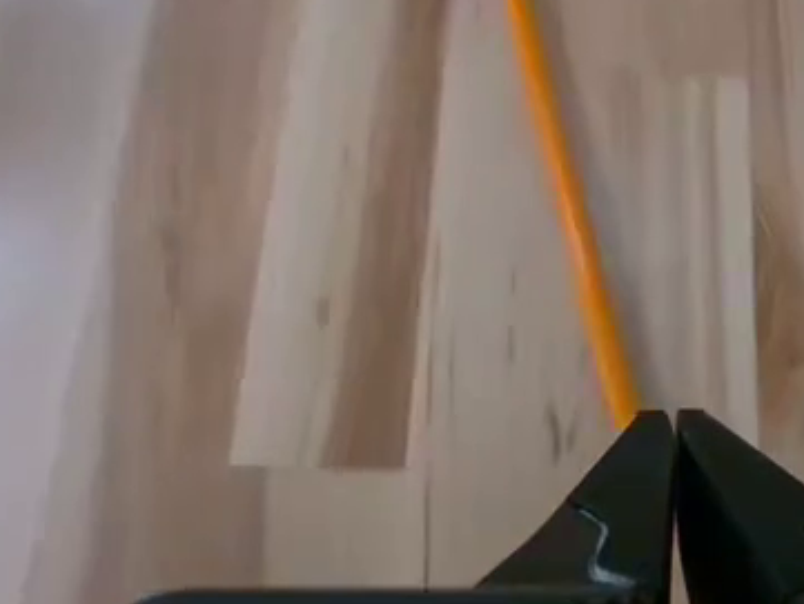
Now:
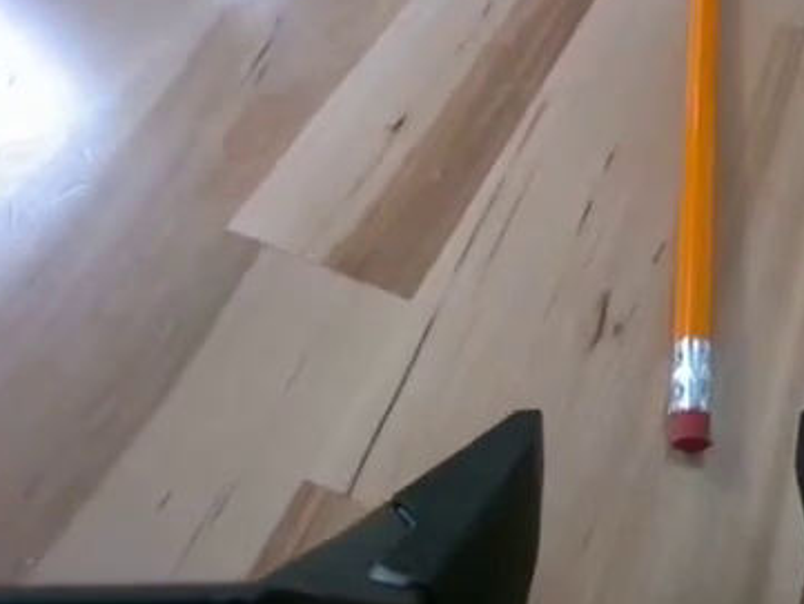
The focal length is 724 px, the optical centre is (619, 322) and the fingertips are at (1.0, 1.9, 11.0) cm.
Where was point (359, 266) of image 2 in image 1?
[350, 453]
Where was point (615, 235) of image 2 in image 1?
[539, 350]
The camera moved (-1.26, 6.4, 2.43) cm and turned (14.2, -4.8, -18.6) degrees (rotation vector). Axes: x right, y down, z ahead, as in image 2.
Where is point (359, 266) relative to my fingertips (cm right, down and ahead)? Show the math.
Same point in image 1: (350, 453)
Lens distortion: small
With the camera's turn undone = (350, 453) rotated by (-14.2, 4.8, 18.6) degrees = (344, 551)
Parallax in y = 551 - 266 = 285 px
Pixels from centre = 551 - 322 = 229 px
Depth = (focal length · move down - pixels from centre · move ahead) / parallax = (724 · 6.4 - 229 · 2.43) / 285 = (4633.6 - 556.47) / 285 = 4077.13 / 285 = 14.3 cm
Right of the camera = (x - centre x) · depth / focal length = (359 - 619) · 14.3 / 724 = -5.1 cm
Down from the camera = (y - centre y) · depth / focal length = (266 - 322) · 14.3 / 724 = -1.1 cm
From the fingertips = (right, down, depth) - fingertips = (-5.1, -1.1, 14.3) - (1.0, 1.9, 11.0) = (-6.1, -3.0, 3.3) cm
Between the fingers? no
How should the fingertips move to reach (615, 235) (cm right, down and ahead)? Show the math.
Same point in image 1: (539, 350)
Lens distortion: small
With the camera's turn undone = (539, 350) rotated by (-14.2, 4.8, 18.6) degrees = (563, 513)
Parallax in y = 513 - 235 = 278 px
Pixels from centre = 513 - 322 = 191 px
Depth = (focal length · move down - pixels from centre · move ahead) / parallax = (724 · 6.4 - 191 · 2.43) / 278 = (4633.6 - 464.13) / 278 = 4169.47 / 278 = 15.0 cm
Right of the camera = (x - centre x) · depth / focal length = (615 - 619) · 15.0 / 724 = -0.1 cm
Down from the camera = (y - centre y) · depth / focal length = (235 - 322) · 15.0 / 724 = -1.8 cm
From the fingertips = (right, down, depth) - fingertips = (-0.1, -1.8, 15.0) - (1.0, 1.9, 11.0) = (-1.1, -3.7, 4.0) cm
Between the fingers? no
